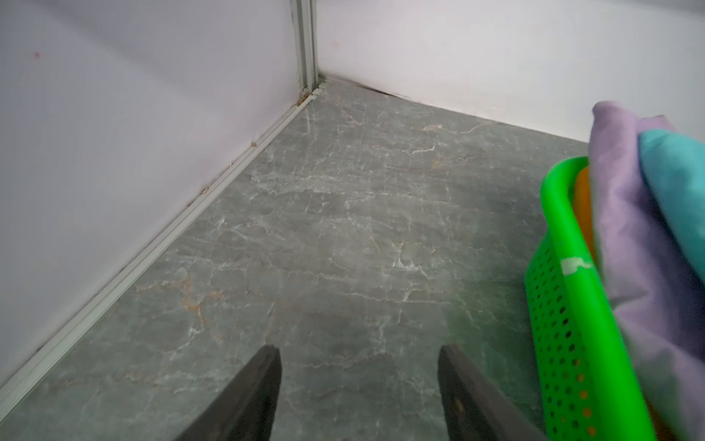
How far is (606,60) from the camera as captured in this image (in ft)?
1.141

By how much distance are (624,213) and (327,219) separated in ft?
0.709

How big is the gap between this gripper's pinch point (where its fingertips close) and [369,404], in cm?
9.6

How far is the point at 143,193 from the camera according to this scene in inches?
9.93

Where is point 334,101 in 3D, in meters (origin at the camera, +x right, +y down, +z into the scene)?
(-0.032, -0.184, 0.420)

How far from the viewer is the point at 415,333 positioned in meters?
0.194

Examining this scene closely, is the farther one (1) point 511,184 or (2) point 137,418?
(1) point 511,184

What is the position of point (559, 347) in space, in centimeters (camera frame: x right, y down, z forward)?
(12.8, 7.6, 15.3)

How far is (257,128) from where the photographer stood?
0.383 m

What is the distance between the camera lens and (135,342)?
17.9cm

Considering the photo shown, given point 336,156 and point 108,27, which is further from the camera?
point 336,156

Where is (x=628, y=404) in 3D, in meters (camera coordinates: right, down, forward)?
(0.104, 0.066, 0.093)

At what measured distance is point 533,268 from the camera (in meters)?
0.206

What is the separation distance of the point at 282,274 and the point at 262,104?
278 millimetres

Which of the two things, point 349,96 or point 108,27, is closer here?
point 108,27

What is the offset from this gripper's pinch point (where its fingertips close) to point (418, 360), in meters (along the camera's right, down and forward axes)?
(0.048, 0.048, 0.087)

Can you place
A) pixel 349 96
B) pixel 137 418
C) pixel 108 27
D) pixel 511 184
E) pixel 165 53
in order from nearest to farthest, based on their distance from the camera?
1. pixel 137 418
2. pixel 108 27
3. pixel 165 53
4. pixel 511 184
5. pixel 349 96

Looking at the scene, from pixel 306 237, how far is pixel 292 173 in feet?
0.314

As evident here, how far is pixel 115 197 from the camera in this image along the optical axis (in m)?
0.230

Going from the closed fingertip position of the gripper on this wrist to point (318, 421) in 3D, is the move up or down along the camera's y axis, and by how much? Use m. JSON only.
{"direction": "down", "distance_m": 0.071}

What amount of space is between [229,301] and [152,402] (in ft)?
0.228

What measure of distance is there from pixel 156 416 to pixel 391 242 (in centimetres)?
20.8

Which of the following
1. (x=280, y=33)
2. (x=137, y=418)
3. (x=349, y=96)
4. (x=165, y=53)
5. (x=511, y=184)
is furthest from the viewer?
(x=349, y=96)

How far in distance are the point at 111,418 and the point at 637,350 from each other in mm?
282

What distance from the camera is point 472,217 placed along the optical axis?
10.81 inches

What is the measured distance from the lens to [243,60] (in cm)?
33.0

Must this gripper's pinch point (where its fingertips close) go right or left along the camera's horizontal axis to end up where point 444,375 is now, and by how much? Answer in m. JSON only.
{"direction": "right", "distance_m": 0.034}
